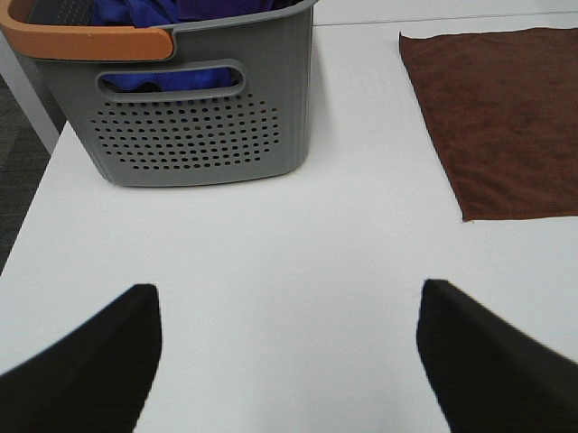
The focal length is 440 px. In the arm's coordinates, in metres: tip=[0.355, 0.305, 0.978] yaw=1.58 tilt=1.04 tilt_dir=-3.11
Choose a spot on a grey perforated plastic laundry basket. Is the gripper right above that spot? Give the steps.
Grey perforated plastic laundry basket: at (200, 126)
Where the gripper would land: below the picture
Gap right in the picture ~ -0.082 m
Gap up in the picture ~ 0.255 m
Picture right, in the arm's axes = (cos(yaw), sin(yaw)) = (cos(1.58), sin(1.58)) = (-0.009, 1.000)
Picture up, in the arm's axes = (-sin(yaw), cos(yaw)) = (-1.000, -0.009)
Move = gap right * picture right + gap up * picture up = -0.082 * (-0.009, 1.000) + 0.255 * (-1.000, -0.009) = (-0.254, -0.084) m
New position = tip + move = (0.355, 0.305) + (-0.254, -0.084) = (0.101, 0.221) m
Length of the move = sqrt((-0.254)**2 + (-0.084)**2) = 0.268 m
Lined up (within 0.02 m)? 0.268 >= 0.02, so no
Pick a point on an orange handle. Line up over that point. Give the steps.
Orange handle: at (91, 41)
Where the gripper would land: below the picture
Gap right in the picture ~ -0.142 m
Gap up in the picture ~ 0.241 m
Picture right, in the arm's axes = (cos(yaw), sin(yaw)) = (cos(1.58), sin(1.58)) = (-0.009, 1.000)
Picture up, in the arm's axes = (-sin(yaw), cos(yaw)) = (-1.000, -0.009)
Move = gap right * picture right + gap up * picture up = -0.142 * (-0.009, 1.000) + 0.241 * (-1.000, -0.009) = (-0.240, -0.144) m
New position = tip + move = (0.355, 0.305) + (-0.240, -0.144) = (0.115, 0.161) m
Length of the move = sqrt((-0.240)**2 + (-0.144)**2) = 0.280 m
Lined up to begin with (within 0.02 m)? 0.280 >= 0.02, so no
